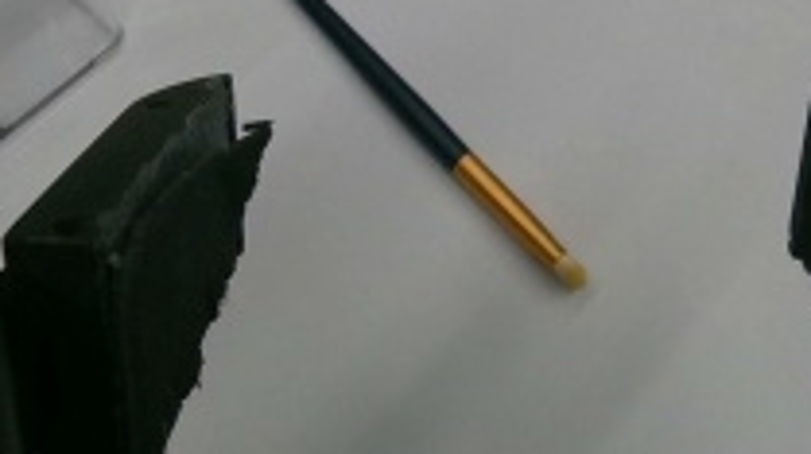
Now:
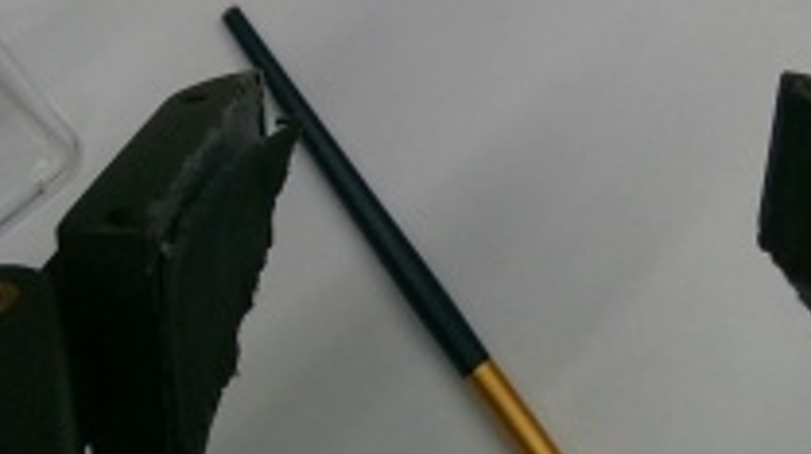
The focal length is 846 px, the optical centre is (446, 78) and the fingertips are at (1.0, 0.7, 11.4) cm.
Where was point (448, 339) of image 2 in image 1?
[434, 140]
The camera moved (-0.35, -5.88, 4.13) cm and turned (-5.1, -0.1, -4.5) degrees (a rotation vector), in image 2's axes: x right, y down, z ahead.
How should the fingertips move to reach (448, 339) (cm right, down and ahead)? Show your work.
Match in image 1: (434, 140)
Lens distortion: small
With the camera's turn undone = (434, 140) rotated by (5.1, 0.1, 4.5) degrees = (434, 64)
Disparity in y = 64 - 339 = -275 px
Pixels from centre = 64 - 78 = -14 px
Depth = (focal length * move down - pixels from centre * move ahead) / disparity = (846 * (-5.88) - (-14) * 4.13) / (-275) = (-4974.48 - (-57.82)) / (-275) = -4916.66 / (-275) = 17.9 cm
Right of the camera = (x - centre x) * depth / focal length = (448 - 446) * 17.9 / 846 = 0.0 cm
Down from the camera = (y - centre y) * depth / focal length = (339 - 78) * 17.9 / 846 = 5.5 cm
Offset = (right, down, depth) - fingertips = (0.0, 5.5, 17.9) - (1.0, 0.7, 11.4) = (-1.0, 4.8, 6.5) cm
If I closed now, would that point be between the fingertips? no
